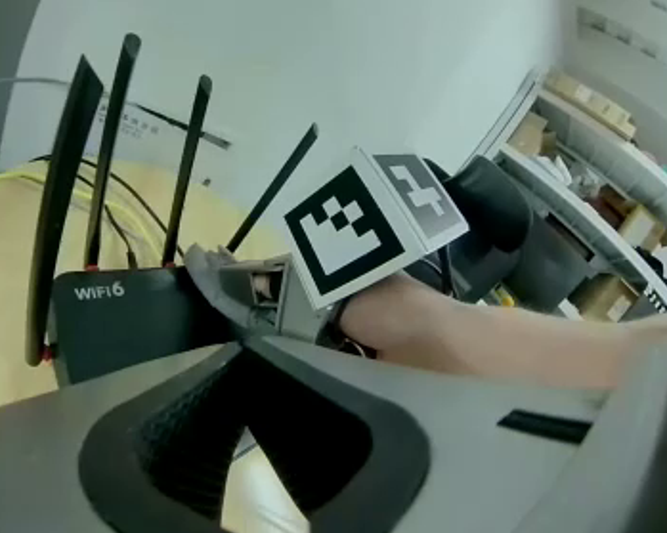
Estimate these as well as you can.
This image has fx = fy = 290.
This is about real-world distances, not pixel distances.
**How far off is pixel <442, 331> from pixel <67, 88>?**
About 540mm.

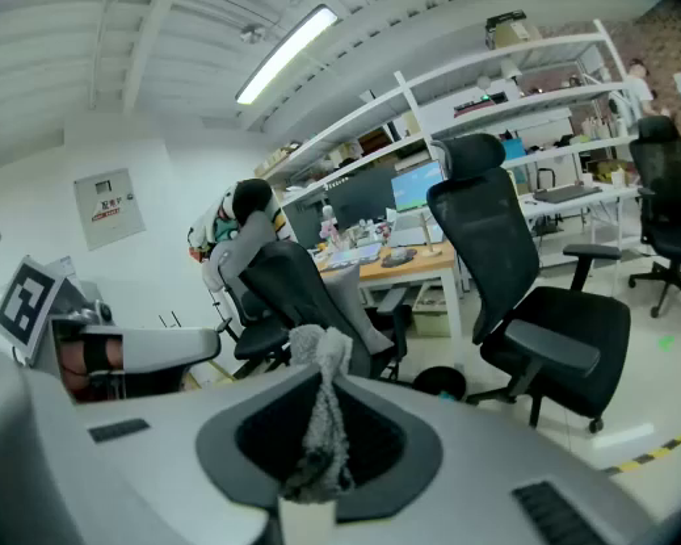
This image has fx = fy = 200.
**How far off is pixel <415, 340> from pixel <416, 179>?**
About 1125mm.

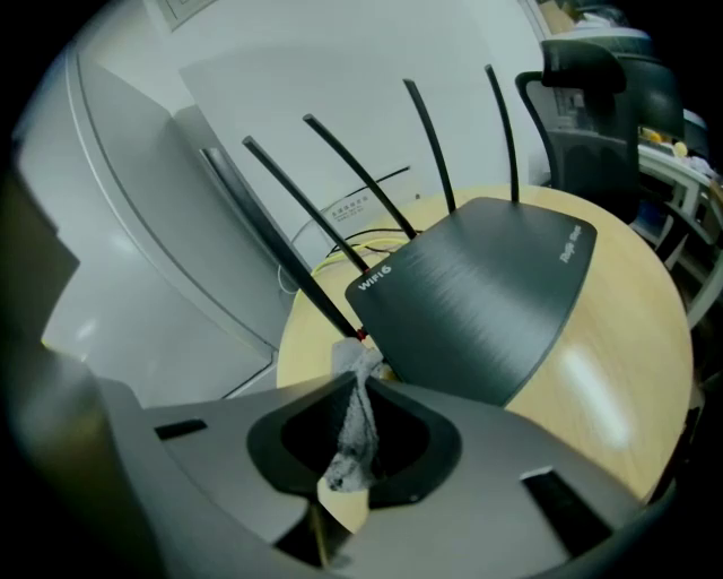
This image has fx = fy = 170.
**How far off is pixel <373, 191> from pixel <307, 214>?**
About 323mm.

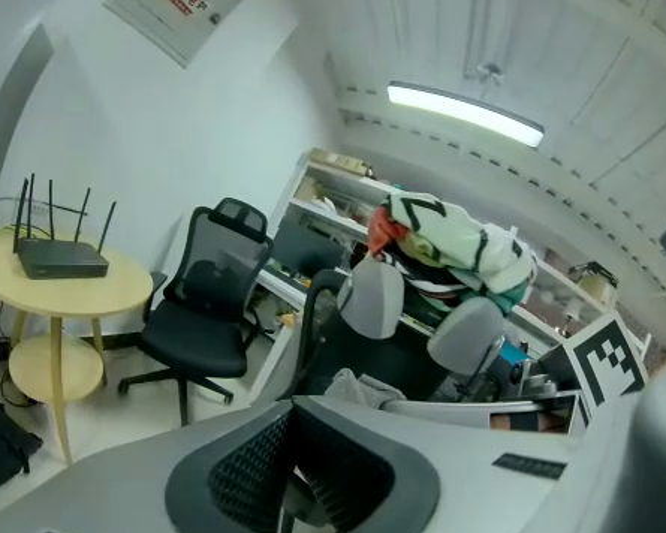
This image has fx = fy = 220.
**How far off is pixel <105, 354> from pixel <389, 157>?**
About 3407mm.

